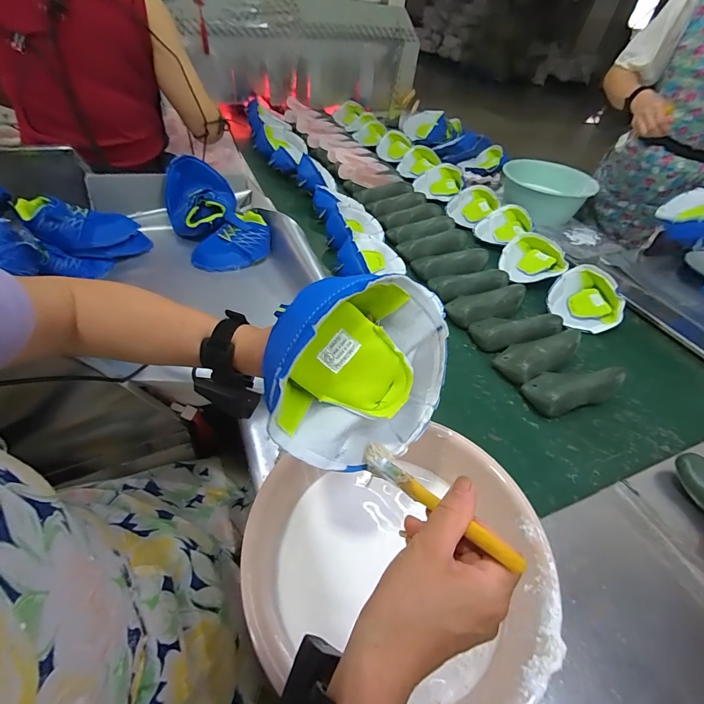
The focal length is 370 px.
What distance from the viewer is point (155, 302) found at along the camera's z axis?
1.227 ft

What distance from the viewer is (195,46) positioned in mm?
1638

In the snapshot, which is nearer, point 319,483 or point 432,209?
point 319,483

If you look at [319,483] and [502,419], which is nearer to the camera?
[319,483]

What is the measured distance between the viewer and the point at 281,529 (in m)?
0.42

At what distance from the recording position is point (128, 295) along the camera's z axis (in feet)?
1.22

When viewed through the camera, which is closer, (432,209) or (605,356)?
(605,356)

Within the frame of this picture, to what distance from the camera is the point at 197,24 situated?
1.56m

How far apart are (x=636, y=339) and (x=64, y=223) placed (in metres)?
1.34

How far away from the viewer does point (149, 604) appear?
0.34m

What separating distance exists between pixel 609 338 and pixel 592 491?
481 mm

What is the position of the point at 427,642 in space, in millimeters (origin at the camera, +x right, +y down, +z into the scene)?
(43, 166, 210)

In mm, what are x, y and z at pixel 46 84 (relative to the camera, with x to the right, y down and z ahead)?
(-684, -599, 828)

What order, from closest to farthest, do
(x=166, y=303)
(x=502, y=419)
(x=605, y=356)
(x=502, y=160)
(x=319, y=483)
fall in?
(x=166, y=303) < (x=319, y=483) < (x=502, y=419) < (x=605, y=356) < (x=502, y=160)

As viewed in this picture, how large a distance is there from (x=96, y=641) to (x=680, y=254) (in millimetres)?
1611

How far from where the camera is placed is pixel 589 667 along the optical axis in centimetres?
42.1

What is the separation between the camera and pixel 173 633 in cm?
34.6

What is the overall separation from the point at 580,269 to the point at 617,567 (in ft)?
2.40

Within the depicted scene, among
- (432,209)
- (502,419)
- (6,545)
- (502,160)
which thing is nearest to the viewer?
(6,545)

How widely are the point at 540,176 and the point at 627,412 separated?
40.95 inches

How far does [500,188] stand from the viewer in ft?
4.88

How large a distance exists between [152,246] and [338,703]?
0.96 metres

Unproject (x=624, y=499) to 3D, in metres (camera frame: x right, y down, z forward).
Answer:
(0.422, 0.229, 0.573)
